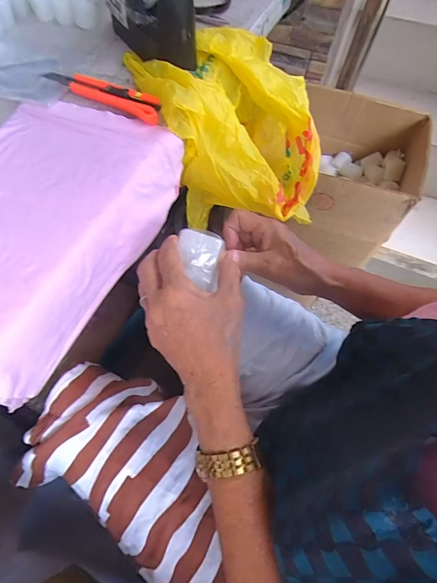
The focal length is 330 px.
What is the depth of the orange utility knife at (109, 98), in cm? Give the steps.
Edge pixels: (43, 73), (159, 120)
Actual size across the line of sight: about 15.8 cm
Size in the image = sqrt((159 - 43)^2 + (120 - 73)^2) = 125 px
Distance from the camera = focal length * actual size / size in the image = 330 * 15.8 / 125 = 41.7 cm
